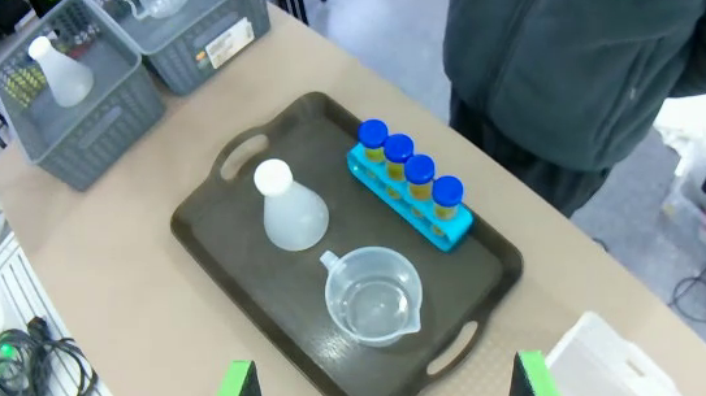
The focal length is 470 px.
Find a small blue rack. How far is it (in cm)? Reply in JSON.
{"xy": [371, 173], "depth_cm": 59.4}
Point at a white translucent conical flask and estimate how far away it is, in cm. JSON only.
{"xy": [295, 214], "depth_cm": 53.6}
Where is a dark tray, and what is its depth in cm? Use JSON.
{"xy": [272, 283], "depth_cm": 58.5}
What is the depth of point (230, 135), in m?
0.67
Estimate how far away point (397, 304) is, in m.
0.57
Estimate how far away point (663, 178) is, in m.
1.58
